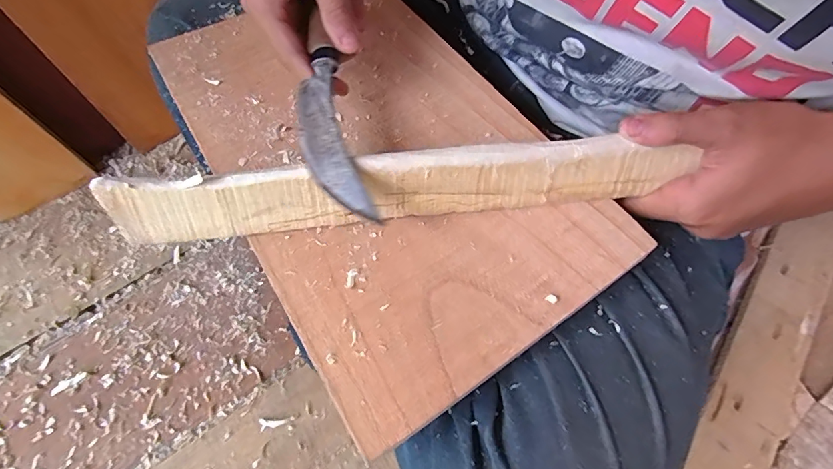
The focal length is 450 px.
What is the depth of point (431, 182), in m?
0.260
